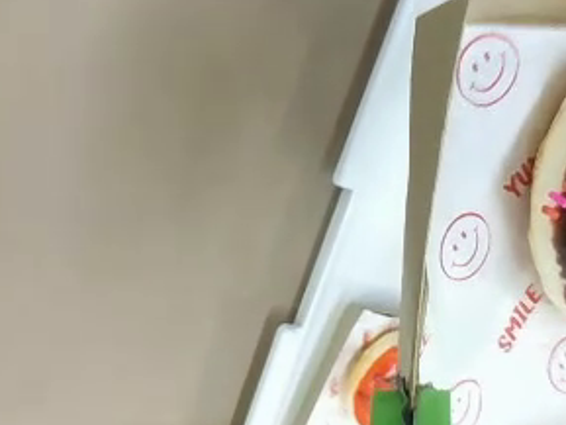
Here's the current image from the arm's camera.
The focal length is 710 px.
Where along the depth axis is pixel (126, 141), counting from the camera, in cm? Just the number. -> 41.1
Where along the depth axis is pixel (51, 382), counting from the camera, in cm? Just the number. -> 43.8
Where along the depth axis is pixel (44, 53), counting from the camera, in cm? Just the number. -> 37.8
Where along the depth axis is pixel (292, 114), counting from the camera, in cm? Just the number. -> 44.1
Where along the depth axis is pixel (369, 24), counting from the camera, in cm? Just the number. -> 43.9
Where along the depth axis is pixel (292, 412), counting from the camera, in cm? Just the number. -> 49.4
